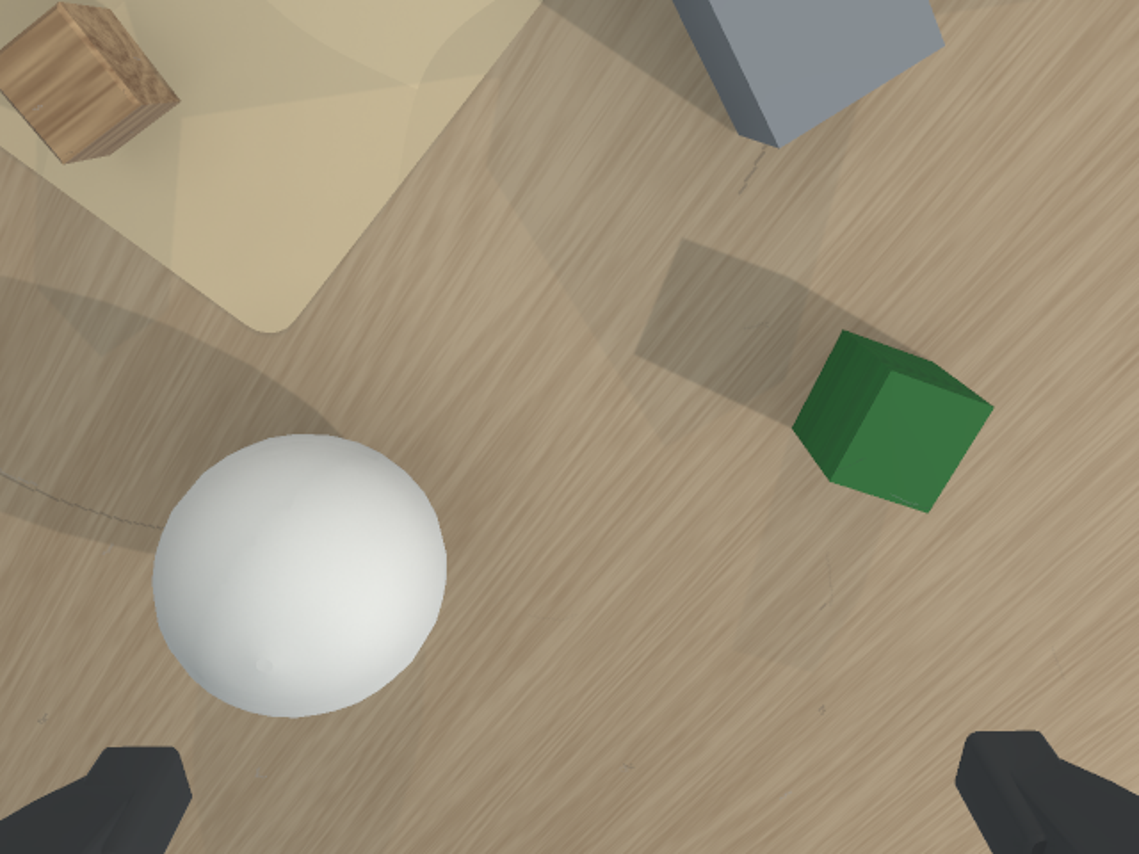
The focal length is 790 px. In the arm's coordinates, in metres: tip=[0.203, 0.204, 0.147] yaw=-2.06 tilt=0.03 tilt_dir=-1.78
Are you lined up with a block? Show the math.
Block: at (888, 422)
Going straight down, the gripper lands at: (555, 417)
Gap right in the picture ≈ 0.077 m
Gap up in the picture ≈ 0.010 m
Picture right, in the arm's axes = (cos(yaw), sin(yaw)) = (cos(-2.06), sin(-2.06)) = (-0.470, -0.883)
Picture up, in the arm's axes = (-sin(yaw), cos(yaw)) = (0.883, -0.470)
Move = gap right * picture right + gap up * picture up = 0.077 * (-0.470, -0.883) + 0.010 * (0.883, -0.470) = (-0.027, -0.073) m
Goal = tip + move = (0.203, 0.204) + (-0.027, -0.073) = (0.176, 0.131) m
Distance to move = sqrt((-0.027)^2 + (-0.073)^2) = 0.078 m
Lined up (within 0.02 m)? 0.078 >= 0.02, so no
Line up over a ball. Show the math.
Ball: at (299, 575)
Going straight down, the gripper lands at: (555, 417)
Gap right in the picture ≈ -0.053 m
Gap up in the picture ≈ -0.007 m
Picture right, in the arm's axes = (cos(yaw), sin(yaw)) = (cos(-2.06), sin(-2.06)) = (-0.470, -0.883)
Picture up, in the arm's axes = (-sin(yaw), cos(yaw)) = (0.883, -0.470)
Move = gap right * picture right + gap up * picture up = -0.053 * (-0.470, -0.883) + (-0.007) * (0.883, -0.470) = (0.019, 0.050) m
Goal = tip + move = (0.203, 0.204) + (0.019, 0.050) = (0.222, 0.254) m
Distance to move = sqrt(0.019^2 + 0.050^2) = 0.053 m
Lined up to begin with (within 0.02 m)? 0.053 >= 0.02, so no
